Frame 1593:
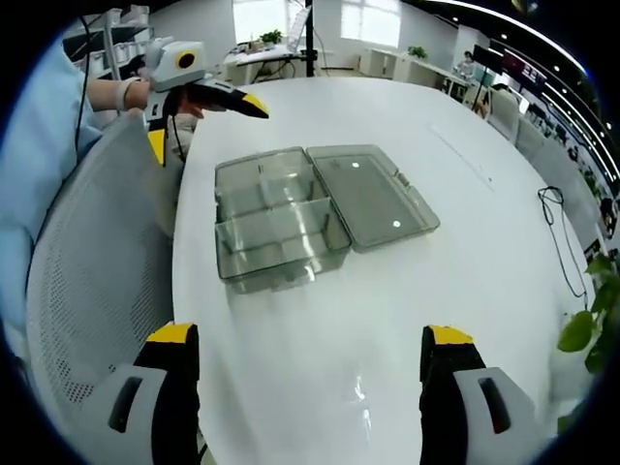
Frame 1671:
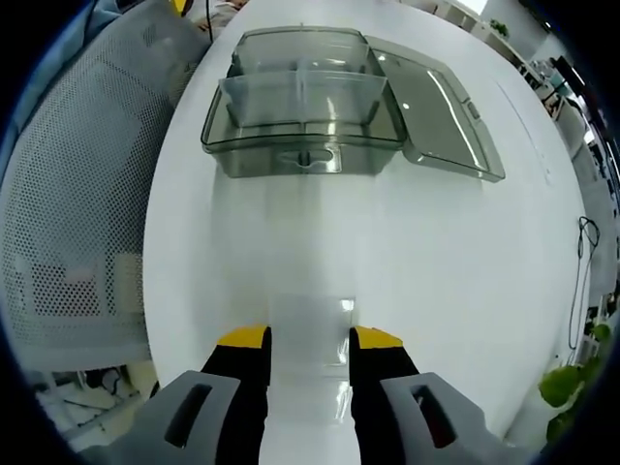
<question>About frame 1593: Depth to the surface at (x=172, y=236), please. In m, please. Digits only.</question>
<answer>0.261</answer>
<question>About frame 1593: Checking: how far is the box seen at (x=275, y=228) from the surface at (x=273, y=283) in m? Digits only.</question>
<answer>0.055</answer>
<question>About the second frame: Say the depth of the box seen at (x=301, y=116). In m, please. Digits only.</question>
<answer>0.144</answer>
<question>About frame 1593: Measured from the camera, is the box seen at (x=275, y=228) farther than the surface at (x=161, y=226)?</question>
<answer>nope</answer>
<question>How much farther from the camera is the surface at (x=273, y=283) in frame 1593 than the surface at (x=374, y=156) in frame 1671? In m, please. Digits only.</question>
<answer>0.078</answer>
